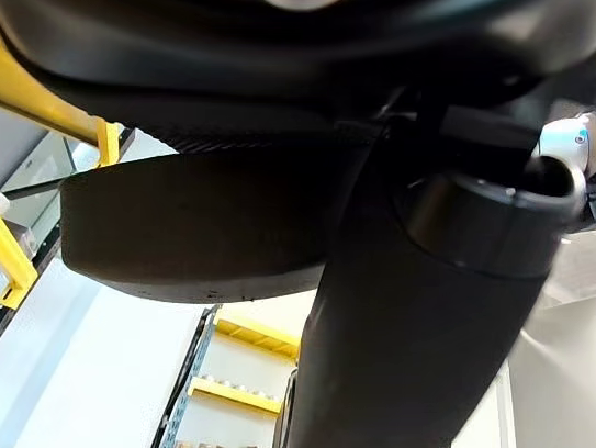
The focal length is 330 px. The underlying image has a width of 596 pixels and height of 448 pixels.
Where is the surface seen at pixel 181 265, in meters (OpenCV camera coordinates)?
(-0.033, 0.012, 0.096)

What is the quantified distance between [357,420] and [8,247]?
0.78m

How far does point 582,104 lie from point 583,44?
1.2 cm

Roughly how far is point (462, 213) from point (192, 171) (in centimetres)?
7.0

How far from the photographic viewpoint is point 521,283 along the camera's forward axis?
66 mm

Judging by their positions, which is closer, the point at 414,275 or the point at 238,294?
the point at 414,275

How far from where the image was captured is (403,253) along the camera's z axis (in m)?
0.07

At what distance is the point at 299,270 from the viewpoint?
8.8cm

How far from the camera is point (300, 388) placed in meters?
0.10

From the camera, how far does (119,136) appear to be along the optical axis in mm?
880

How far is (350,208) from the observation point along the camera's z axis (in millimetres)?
73

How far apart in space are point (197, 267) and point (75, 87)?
0.05 meters

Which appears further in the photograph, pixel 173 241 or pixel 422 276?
pixel 173 241

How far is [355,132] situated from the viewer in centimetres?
6.9

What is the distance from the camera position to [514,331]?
7.2 centimetres

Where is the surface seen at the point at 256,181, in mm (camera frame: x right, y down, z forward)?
(-11, -11, 88)

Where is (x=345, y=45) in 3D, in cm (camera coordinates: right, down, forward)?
(0.7, -2.7, 5.0)

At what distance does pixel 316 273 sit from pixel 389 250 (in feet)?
0.09

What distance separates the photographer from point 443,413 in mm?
83

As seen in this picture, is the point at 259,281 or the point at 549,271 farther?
the point at 259,281
